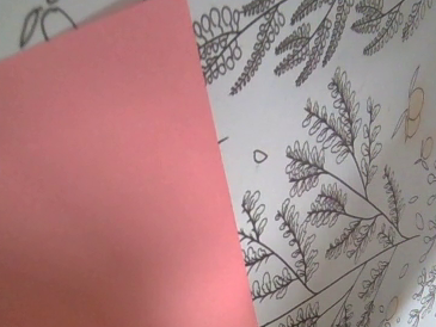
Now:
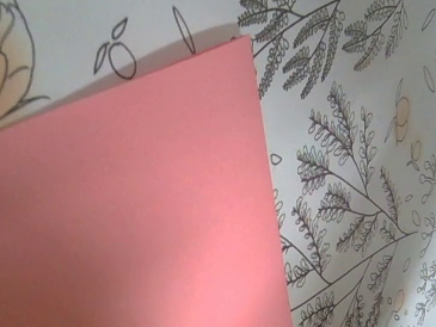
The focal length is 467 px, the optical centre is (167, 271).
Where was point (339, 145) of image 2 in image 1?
[338, 140]
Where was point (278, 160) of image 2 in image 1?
[263, 157]
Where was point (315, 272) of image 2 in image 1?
[299, 282]
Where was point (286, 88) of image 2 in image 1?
[277, 73]
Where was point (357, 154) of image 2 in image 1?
[359, 151]
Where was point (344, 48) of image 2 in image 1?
[353, 27]
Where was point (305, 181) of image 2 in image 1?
[294, 182]
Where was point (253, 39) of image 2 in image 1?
[239, 11]
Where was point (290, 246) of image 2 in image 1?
[271, 254]
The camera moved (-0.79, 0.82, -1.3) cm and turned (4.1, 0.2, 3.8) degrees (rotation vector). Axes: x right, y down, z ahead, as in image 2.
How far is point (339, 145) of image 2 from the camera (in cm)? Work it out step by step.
Match in image 1: (338, 140)
Lens distortion: small
With the camera's turn undone = (338, 140) rotated by (-4.1, -0.2, -3.8) degrees = (325, 165)
Parallax in y = 165 - 145 = 20 px
Pixels from centre = 165 - 271 = -106 px
Depth = (focal length * move down - pixels from centre * move ahead) / parallax = (467 * 0.82 - (-106) * (-1.3)) / 20 = (382.94 - 137.8) / 20 = 245.14 / 20 = 12.3 cm
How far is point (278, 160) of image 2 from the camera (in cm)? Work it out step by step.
Match in image 1: (263, 157)
Lens distortion: small
With the camera's turn undone = (263, 157) rotated by (-4.1, -0.2, -3.8) degrees = (253, 186)
Parallax in y = 186 - 160 = 26 px
Pixels from centre = 186 - 271 = -85 px
Depth = (focal length * move down - pixels from centre * move ahead) / parallax = (467 * 0.82 - (-85) * (-1.3)) / 26 = (382.94 - 110.5) / 26 = 272.44 / 26 = 10.5 cm
